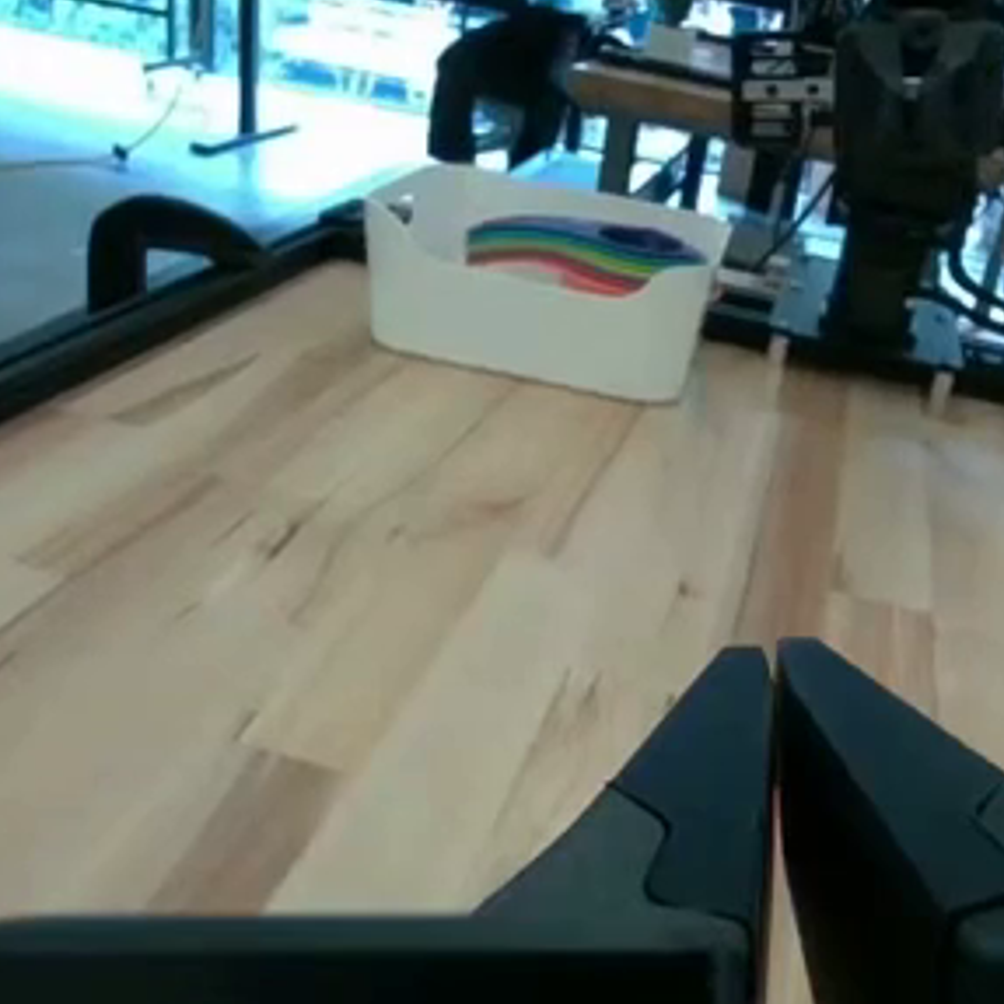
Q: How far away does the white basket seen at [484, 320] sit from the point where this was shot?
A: 629 mm.
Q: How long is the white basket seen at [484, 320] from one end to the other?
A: 185 mm.
